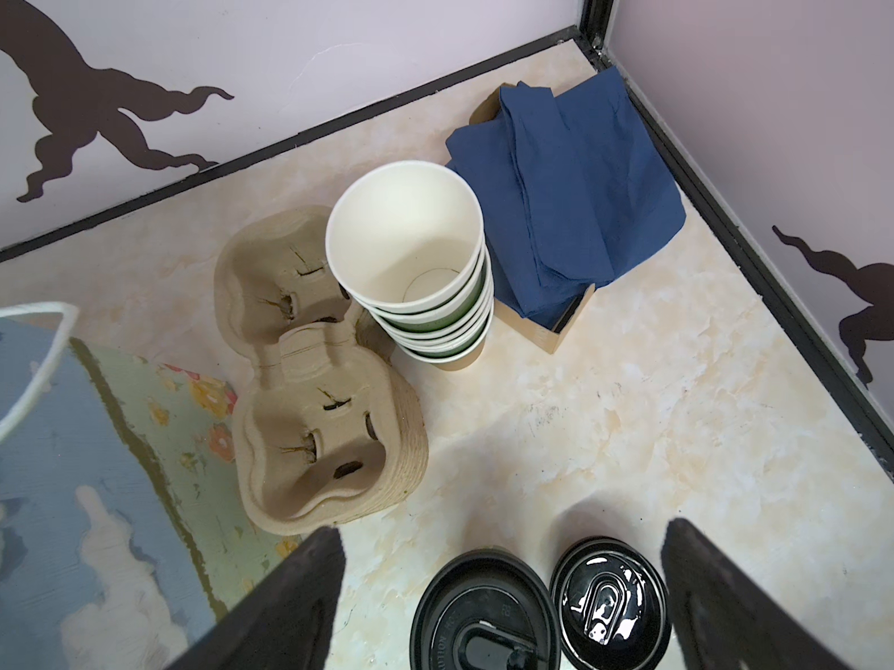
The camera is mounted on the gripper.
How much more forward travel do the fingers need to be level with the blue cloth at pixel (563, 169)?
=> The blue cloth at pixel (563, 169) is 34.5 centimetres ahead.
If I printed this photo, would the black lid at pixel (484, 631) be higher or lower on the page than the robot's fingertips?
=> The black lid at pixel (484, 631) is lower in the photo.
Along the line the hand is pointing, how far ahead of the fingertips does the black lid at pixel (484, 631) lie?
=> 5.8 centimetres.
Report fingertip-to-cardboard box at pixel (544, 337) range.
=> About 26.8 centimetres from the cardboard box at pixel (544, 337).
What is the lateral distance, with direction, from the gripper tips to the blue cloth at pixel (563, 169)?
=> Around 6.8 centimetres right.
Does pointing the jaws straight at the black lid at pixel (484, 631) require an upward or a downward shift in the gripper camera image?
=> Should be down.
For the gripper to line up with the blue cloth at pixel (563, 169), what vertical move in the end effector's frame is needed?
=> I'd say 4.4 centimetres up.
